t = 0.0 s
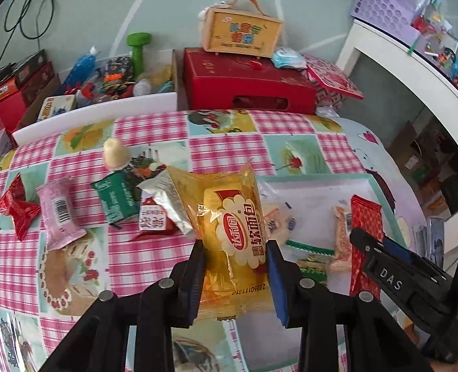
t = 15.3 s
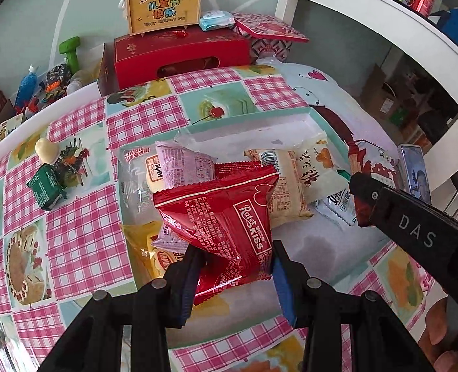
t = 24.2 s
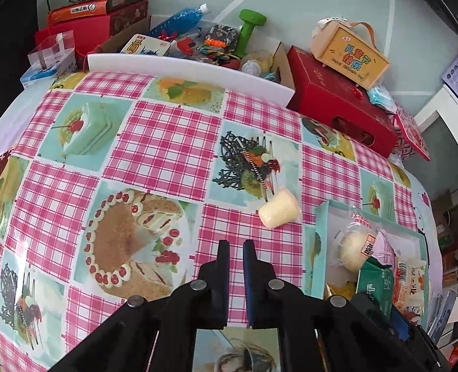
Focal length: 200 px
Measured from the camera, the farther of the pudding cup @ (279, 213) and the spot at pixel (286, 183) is the spot at pixel (286, 183).
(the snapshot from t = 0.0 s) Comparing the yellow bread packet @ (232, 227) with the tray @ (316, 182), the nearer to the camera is the yellow bread packet.
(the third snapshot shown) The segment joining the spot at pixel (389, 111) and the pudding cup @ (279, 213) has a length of 54 cm.
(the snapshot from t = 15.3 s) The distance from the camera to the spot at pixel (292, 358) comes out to 15 cm.
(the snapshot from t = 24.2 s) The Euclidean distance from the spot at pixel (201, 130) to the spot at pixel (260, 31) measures 45 cm.
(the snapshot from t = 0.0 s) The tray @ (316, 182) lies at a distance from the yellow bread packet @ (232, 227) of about 24 cm.
